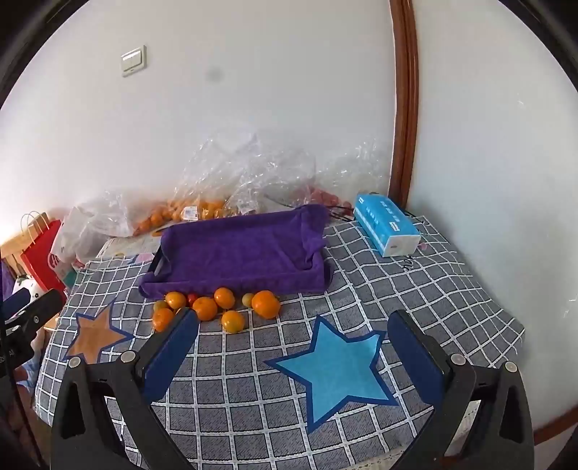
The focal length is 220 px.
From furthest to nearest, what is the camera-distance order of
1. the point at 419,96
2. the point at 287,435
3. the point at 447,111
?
the point at 419,96 → the point at 447,111 → the point at 287,435

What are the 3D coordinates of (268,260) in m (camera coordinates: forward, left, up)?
(0.421, 0.048, -0.026)

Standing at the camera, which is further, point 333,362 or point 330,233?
point 330,233

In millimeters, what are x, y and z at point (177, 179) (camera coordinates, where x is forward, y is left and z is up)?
(585, 348, 200)

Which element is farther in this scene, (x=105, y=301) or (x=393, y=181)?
(x=393, y=181)

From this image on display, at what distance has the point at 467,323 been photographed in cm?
26.4

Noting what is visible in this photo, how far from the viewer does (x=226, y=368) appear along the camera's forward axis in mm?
249

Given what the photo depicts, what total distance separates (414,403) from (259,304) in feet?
0.841

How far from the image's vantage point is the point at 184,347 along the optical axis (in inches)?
3.41

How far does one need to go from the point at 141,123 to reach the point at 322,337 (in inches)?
27.76

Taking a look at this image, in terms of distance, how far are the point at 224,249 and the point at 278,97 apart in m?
0.422

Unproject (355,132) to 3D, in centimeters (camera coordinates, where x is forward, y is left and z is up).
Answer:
(58.4, -18.5, 33.8)

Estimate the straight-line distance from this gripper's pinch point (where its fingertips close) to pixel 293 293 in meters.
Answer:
0.232

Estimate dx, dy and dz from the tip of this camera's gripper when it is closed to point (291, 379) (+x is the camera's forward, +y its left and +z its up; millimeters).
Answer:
(110, 4, -126)

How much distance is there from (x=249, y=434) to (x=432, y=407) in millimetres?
225

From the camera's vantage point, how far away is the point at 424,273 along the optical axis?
1.197ft

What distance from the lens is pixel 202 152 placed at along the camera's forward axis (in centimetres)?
48.7

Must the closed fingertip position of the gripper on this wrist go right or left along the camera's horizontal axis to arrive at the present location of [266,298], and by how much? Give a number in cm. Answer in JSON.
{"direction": "left", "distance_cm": 3.9}

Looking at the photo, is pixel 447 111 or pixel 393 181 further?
pixel 393 181

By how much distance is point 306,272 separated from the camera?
350 mm

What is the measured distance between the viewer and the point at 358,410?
0.671ft

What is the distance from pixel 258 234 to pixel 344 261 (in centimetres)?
19.6

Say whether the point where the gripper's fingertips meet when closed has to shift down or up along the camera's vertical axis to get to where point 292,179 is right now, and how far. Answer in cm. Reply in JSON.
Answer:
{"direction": "up", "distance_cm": 18.6}

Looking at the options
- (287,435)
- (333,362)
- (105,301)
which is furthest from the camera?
(105,301)

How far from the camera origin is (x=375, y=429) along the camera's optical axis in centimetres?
18.1

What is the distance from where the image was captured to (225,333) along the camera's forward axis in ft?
0.996

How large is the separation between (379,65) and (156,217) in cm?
79.0
